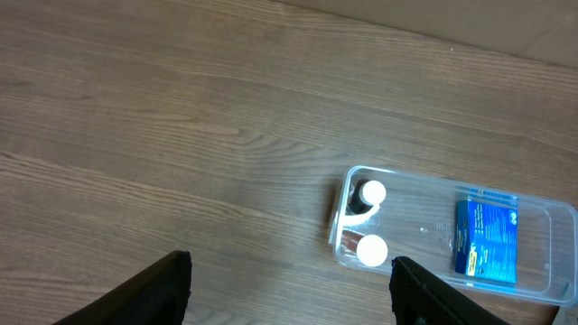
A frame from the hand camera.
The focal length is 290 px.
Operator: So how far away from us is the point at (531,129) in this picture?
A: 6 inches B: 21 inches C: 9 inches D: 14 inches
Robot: B
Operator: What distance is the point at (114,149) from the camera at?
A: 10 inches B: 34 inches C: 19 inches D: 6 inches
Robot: C
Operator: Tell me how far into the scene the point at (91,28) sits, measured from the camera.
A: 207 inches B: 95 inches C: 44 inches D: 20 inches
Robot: D
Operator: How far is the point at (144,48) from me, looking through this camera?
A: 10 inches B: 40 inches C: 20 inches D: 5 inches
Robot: C
